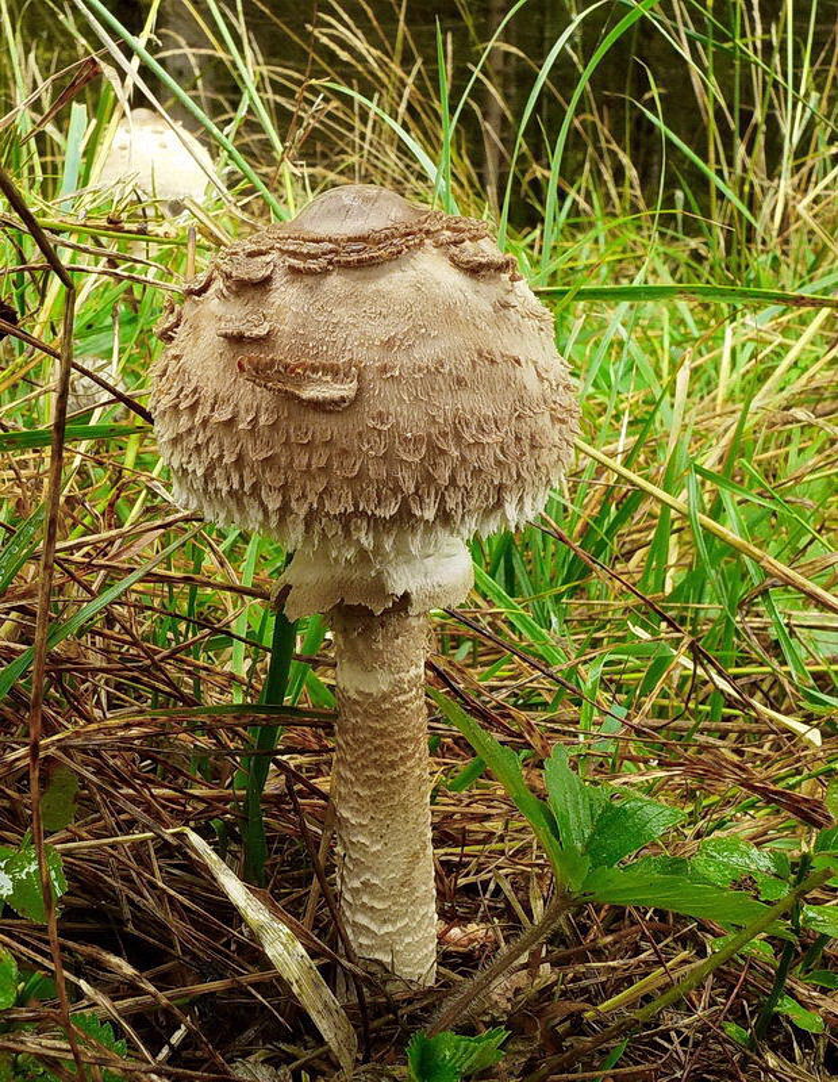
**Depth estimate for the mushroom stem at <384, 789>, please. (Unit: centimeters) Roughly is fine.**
37 cm

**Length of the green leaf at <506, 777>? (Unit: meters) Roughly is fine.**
0.05 m

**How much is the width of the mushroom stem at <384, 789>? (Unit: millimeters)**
24 mm

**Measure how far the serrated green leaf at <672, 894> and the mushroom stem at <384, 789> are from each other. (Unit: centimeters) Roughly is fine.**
10 cm

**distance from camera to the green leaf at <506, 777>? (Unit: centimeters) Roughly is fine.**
31 cm

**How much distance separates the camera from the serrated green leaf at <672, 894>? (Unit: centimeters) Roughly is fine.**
30 cm

